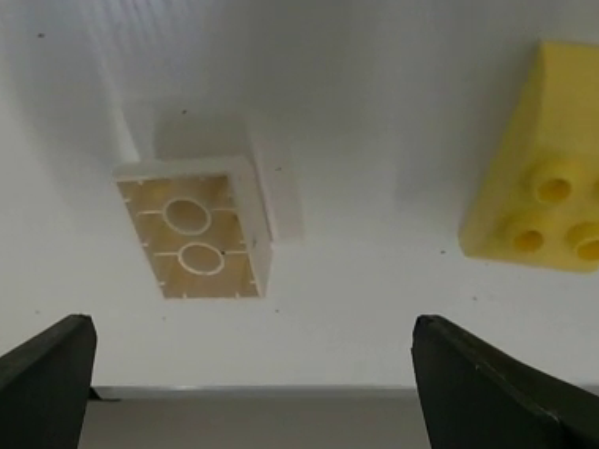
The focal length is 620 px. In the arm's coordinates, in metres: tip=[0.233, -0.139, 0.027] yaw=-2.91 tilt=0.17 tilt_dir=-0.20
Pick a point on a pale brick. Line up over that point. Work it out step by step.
Pale brick: at (203, 226)
Where the gripper would land: (267, 241)
Error right in the picture ≈ -0.017 m
Error up in the picture ≈ 0.007 m
Picture right, in the arm's axes = (cos(yaw), sin(yaw)) = (cos(-2.91), sin(-2.91)) = (-0.973, -0.230)
Picture up, in the arm's axes = (-sin(yaw), cos(yaw)) = (0.230, -0.973)
Move = error right × picture right + error up × picture up = -0.017 × (-0.973, -0.230) + 0.007 × (0.230, -0.973) = (0.018, -0.003) m
Target = tip + move = (0.233, -0.139) + (0.018, -0.003) = (0.251, -0.142) m
Distance to move = √(0.018² + (-0.003)²) = 0.018 m
Already lined up (within 0.02 m)? 0.018 < 0.02, so yes
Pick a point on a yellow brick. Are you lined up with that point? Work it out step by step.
Yellow brick: at (574, 171)
Where the gripper would land: (267, 241)
Error right in the picture ≈ 0.068 m
Error up in the picture ≈ 0.035 m
Picture right, in the arm's axes = (cos(yaw), sin(yaw)) = (cos(-2.91), sin(-2.91)) = (-0.973, -0.230)
Picture up, in the arm's axes = (-sin(yaw), cos(yaw)) = (0.230, -0.973)
Move = error right × picture right + error up × picture up = 0.068 × (-0.973, -0.230) + 0.035 × (0.230, -0.973) = (-0.058, -0.050) m
Target = tip + move = (0.233, -0.139) + (-0.058, -0.050) = (0.175, -0.189) m
Distance to move = √((-0.058)² + (-0.050)²) = 0.077 m
Lined up (within 0.02 m)? 0.077 ≥ 0.02, so no
